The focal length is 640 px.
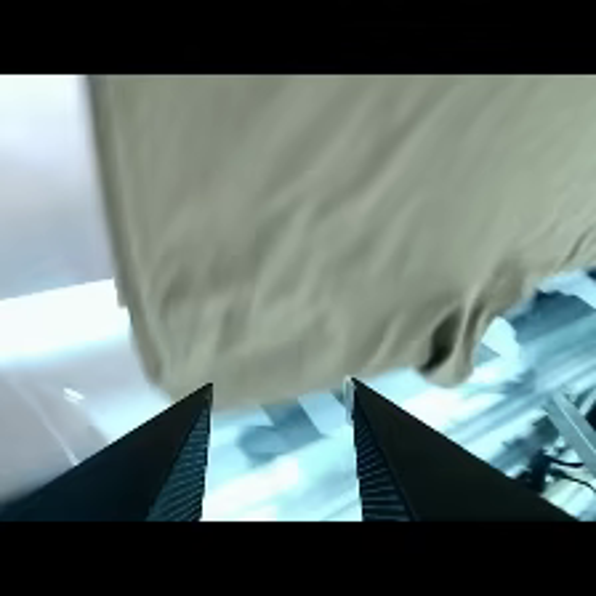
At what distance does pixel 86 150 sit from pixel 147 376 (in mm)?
123

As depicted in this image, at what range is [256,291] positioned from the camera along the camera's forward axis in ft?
1.029

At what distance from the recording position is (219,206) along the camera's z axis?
0.266 metres

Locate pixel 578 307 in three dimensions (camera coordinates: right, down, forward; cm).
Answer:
(27.3, -0.1, 57.9)

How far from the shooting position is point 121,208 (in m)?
0.240

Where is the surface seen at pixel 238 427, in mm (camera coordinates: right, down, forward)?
(-24, 71, 381)

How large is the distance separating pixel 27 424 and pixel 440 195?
9.51 inches

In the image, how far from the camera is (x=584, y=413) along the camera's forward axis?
0.724 meters

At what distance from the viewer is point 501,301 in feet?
1.604

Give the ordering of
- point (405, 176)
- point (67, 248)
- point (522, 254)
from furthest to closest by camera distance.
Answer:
point (522, 254), point (405, 176), point (67, 248)

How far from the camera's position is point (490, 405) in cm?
59.3

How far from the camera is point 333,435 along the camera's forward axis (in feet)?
1.522

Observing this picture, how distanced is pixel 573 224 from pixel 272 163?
30.7 centimetres

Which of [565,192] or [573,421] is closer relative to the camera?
[565,192]

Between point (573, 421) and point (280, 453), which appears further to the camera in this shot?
point (573, 421)

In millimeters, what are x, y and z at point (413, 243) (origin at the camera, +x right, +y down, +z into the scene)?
(79, -37, 369)

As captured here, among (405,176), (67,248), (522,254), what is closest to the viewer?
(67,248)

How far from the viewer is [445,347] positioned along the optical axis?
0.476 metres

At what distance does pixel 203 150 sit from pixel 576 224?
0.346 meters

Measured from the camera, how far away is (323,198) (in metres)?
0.300

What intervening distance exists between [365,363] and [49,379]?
218mm

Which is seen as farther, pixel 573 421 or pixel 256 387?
pixel 573 421

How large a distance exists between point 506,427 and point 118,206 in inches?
19.46
